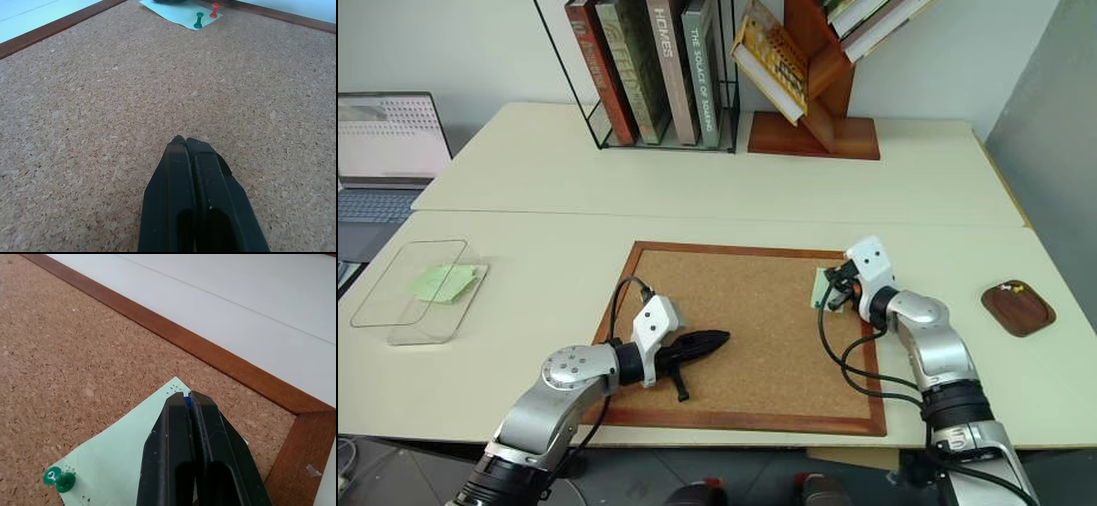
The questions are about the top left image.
How far is the red pushpin @ (215, 7) from where the picture was taken?
A: 0.124m
B: 0.200m
C: 0.320m
D: 0.077m
B
How much farther from the camera is the point at (55, 44) than the point at (120, 201)?
A: 0.080m
B: 0.037m
A
what depth is the point at (175, 90) at
A: 0.263m
B: 0.136m
B
i need the depth for the point at (233, 190)
A: 0.095m
B: 0.068m
C: 0.048m
B
